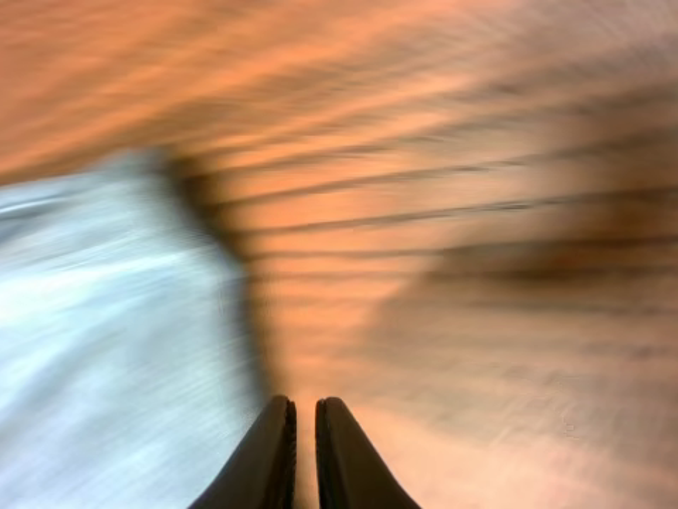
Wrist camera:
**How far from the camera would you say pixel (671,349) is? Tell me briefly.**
In camera coordinates, pixel (671,349) has a depth of 10.1 centimetres.

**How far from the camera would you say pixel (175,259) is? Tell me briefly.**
In camera coordinates, pixel (175,259) has a depth of 15.7 centimetres.

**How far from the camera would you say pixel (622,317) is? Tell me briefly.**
In camera coordinates, pixel (622,317) has a depth of 10.3 centimetres.

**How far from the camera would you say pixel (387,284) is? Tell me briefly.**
In camera coordinates, pixel (387,284) has a depth of 12.4 centimetres.

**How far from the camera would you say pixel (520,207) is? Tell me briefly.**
In camera coordinates, pixel (520,207) has a depth of 10.6 centimetres.

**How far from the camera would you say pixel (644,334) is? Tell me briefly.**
In camera coordinates, pixel (644,334) has a depth of 10.2 centimetres.

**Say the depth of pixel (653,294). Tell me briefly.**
Relative to the camera, pixel (653,294) sits at a depth of 10.0 centimetres.

